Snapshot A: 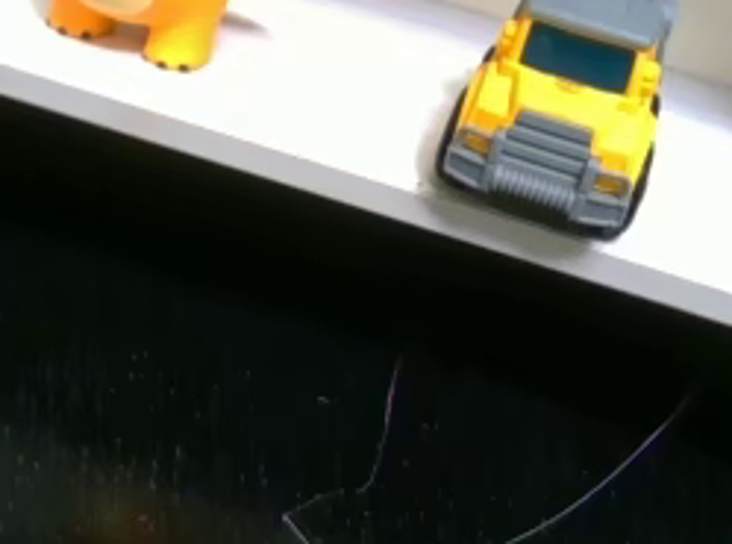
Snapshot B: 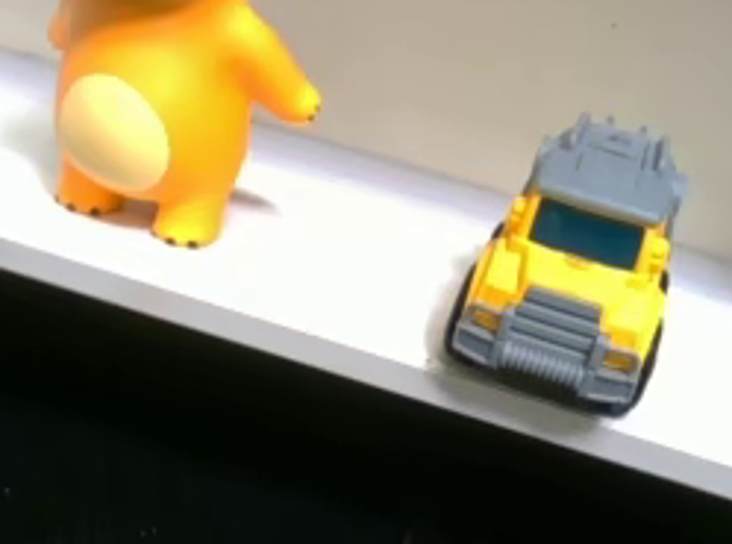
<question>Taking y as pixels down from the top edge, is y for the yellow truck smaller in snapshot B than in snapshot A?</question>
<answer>no</answer>
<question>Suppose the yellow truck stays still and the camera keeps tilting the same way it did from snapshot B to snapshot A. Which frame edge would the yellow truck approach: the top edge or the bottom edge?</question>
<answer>the top edge</answer>
